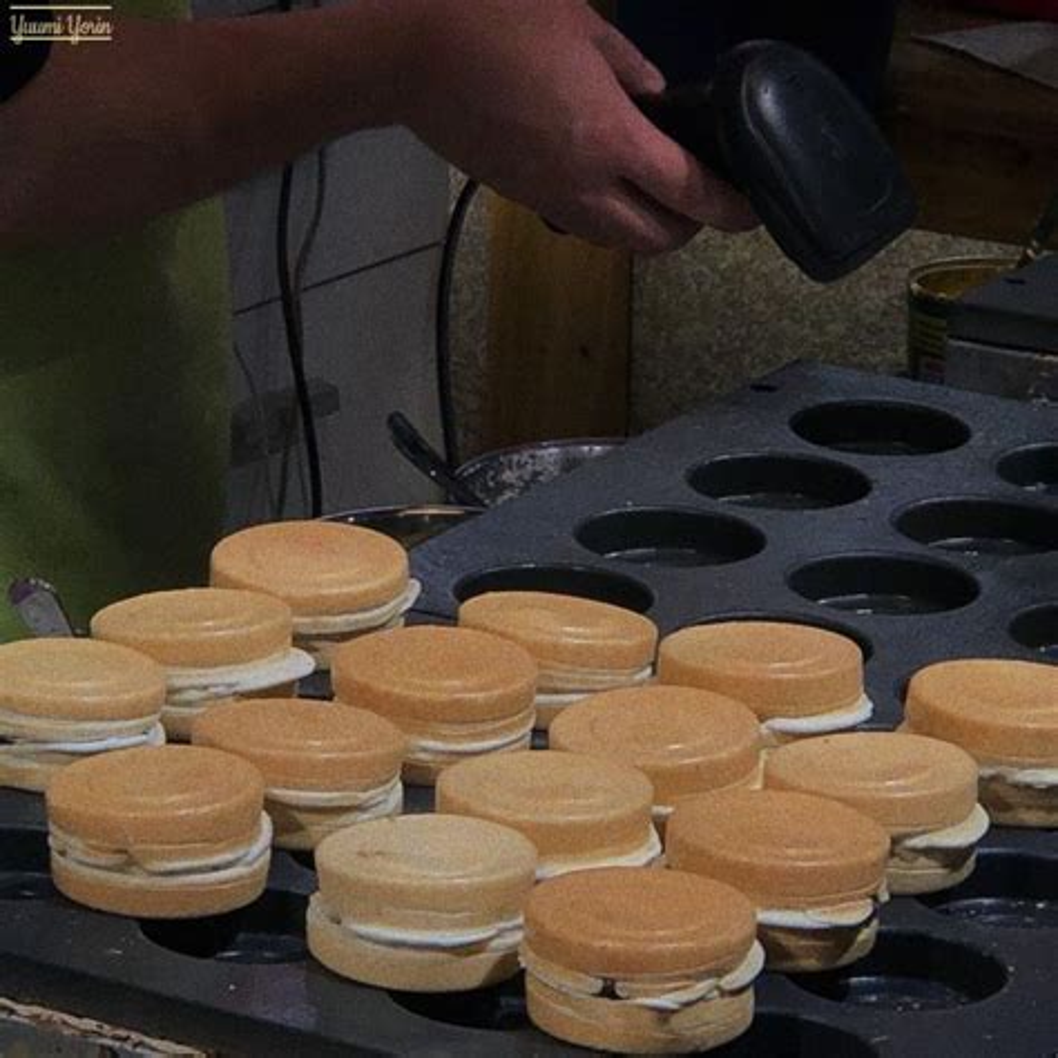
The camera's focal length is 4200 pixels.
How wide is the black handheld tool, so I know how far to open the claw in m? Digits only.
0.06
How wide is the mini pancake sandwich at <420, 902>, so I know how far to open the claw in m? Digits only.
0.08
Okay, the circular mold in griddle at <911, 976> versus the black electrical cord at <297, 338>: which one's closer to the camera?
circular mold in griddle
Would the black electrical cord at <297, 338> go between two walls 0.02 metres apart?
yes
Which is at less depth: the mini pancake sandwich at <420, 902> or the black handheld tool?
mini pancake sandwich
